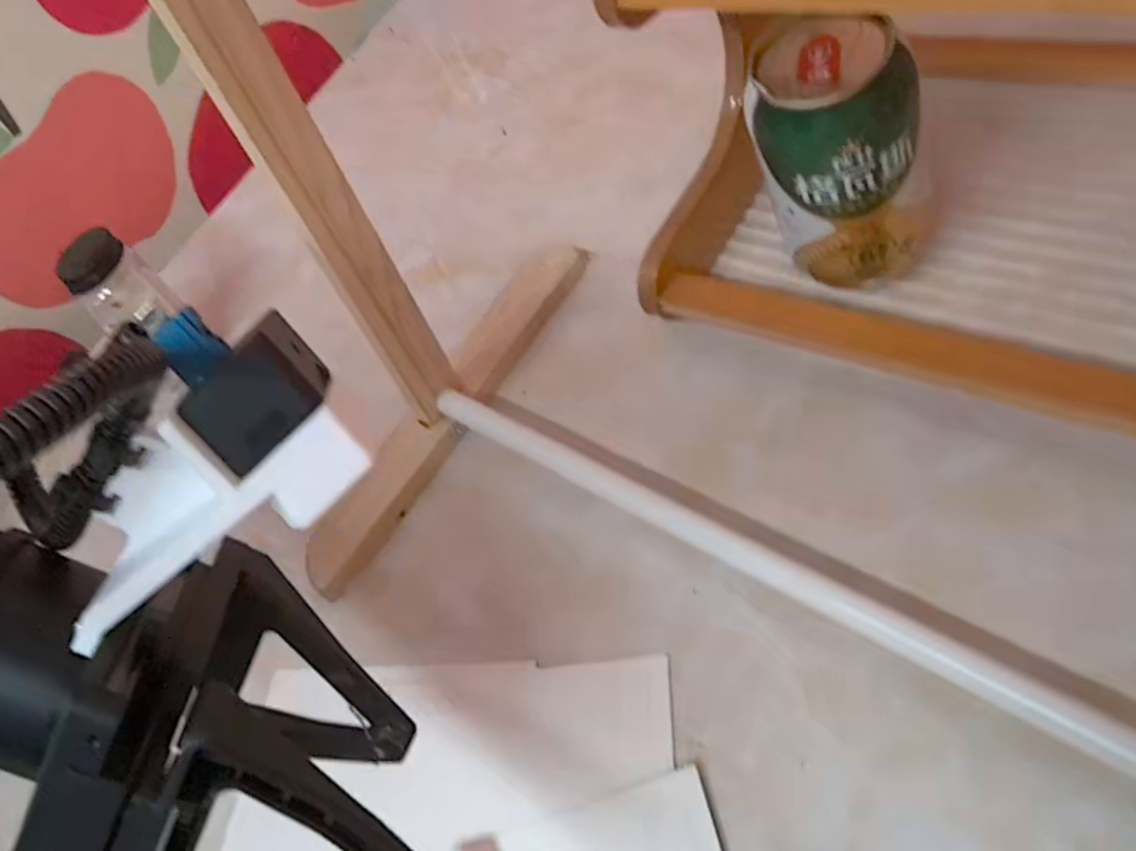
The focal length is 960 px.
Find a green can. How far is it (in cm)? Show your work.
Location: (830, 66)
Opposite edges: (761, 159), (916, 142)
Apparent size = sqrt((916 - 761)**2 + (159 - 142)**2) = 156 px
Physical size ~ 5.9 cm
Distance from the camera = focal length * physical size / apparent size = 960 * 5.9 / 156 = 36.3 cm
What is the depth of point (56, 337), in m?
0.79
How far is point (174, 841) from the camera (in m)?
0.24
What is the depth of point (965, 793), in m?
0.32
